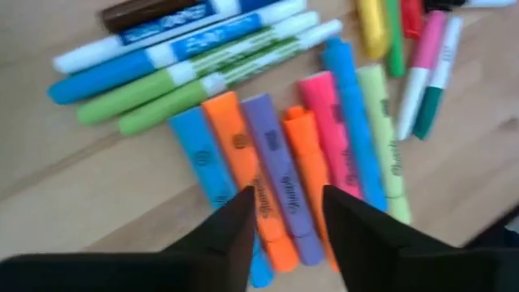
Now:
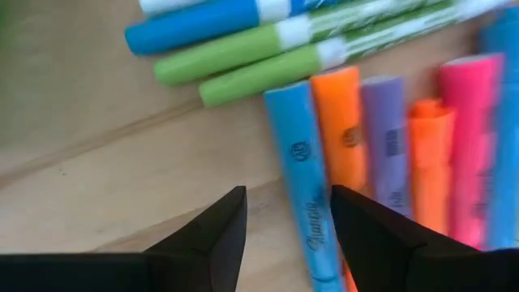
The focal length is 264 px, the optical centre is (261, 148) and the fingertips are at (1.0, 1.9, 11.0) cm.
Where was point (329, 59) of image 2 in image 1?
[212, 88]
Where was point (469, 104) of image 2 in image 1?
[322, 104]
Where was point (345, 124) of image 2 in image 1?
[233, 132]
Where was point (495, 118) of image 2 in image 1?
[342, 113]
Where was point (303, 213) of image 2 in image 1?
[214, 205]
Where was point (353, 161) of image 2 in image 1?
[246, 159]
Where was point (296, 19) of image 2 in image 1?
[181, 64]
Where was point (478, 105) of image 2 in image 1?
[328, 105]
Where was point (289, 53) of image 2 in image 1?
[181, 88]
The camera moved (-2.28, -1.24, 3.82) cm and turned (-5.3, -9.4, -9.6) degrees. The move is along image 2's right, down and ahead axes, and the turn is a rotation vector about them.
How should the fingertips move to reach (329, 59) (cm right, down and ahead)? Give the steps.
Match in image 1: (212, 88)
Lens distortion: small
With the camera's turn undone = (212, 88) rotated by (5.3, 9.4, 9.6) degrees = (268, 59)
Parallax in x = 268 - 329 = -61 px
Pixels from centre = 268 - 261 = 7 px
Depth = (focal length × move right - pixels from centre × move ahead) / parallax = (264 × (-2.28) - 7 × 3.82) / (-61) = (-601.92 - 26.74) / (-61) = -628.66 / (-61) = 10.3 cm
Right of the camera = (x - centre x) × depth / focal length = (329 - 261) × 10.3 / 264 = 2.7 cm
Down from the camera = (y - centre y) × depth / focal length = (59 - 148) × 10.3 / 264 = -3.5 cm
From the fingertips = (right, down, depth) - fingertips = (2.7, -3.5, 10.3) - (1.0, 1.9, 11.0) = (1.7, -5.4, -0.7) cm
Is that point where the fingertips would close? no
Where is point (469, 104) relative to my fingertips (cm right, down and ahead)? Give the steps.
Match in image 1: (322, 104)
Lens distortion: small
With the camera's turn undone = (322, 104) rotated by (5.3, 9.4, 9.6) degrees = (381, 91)
Parallax in x = 381 - 469 = -88 px
Pixels from centre = 381 - 261 = 120 px
Depth = (focal length × move right - pixels from centre × move ahead) / parallax = (264 × (-2.28) - 120 × 3.82) / (-88) = (-601.92 - 458.4) / (-88) = -1060.32 / (-88) = 12.0 cm
Right of the camera ≈ 9.6 cm
Down from the camera ≈ -2.1 cm
From the fingertips = (right, down, depth) - fingertips = (9.6, -2.1, 12.0) - (1.0, 1.9, 11.0) = (8.6, -4.0, 1.0) cm
Is that point where the fingertips would close? no
